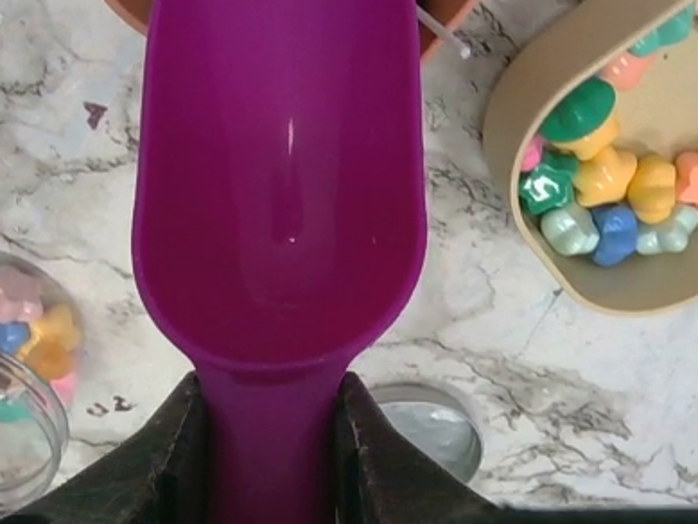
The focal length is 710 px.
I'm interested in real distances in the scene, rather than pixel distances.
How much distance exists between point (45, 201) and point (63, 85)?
45 mm

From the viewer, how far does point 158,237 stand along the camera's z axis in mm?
137

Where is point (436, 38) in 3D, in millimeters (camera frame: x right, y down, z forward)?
(23, -58, 187)

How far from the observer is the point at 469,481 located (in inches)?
13.91

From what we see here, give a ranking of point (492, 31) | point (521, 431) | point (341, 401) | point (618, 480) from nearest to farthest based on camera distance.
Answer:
1. point (341, 401)
2. point (492, 31)
3. point (521, 431)
4. point (618, 480)

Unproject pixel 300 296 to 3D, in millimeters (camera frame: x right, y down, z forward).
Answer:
(-10, 7, 143)

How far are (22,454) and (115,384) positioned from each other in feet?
0.216

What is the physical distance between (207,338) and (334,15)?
0.082 m

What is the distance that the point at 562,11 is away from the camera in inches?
9.11

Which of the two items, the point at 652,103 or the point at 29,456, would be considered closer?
the point at 652,103

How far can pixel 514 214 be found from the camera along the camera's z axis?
220 mm

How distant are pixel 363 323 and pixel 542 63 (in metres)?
0.124

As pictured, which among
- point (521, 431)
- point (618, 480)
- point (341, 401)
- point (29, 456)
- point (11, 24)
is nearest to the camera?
point (341, 401)

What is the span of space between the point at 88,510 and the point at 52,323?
201mm

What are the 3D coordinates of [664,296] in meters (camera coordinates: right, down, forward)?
(0.111, 0.013, 0.254)

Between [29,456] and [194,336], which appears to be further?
[29,456]

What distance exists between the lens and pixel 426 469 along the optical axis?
0.093 metres

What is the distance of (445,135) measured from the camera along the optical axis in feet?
0.825

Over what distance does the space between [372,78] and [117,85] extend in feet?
0.355

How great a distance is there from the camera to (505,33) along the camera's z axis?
0.766 ft

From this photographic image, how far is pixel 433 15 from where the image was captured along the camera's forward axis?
0.193m

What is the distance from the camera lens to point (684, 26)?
0.666 ft

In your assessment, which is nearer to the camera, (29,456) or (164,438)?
(164,438)
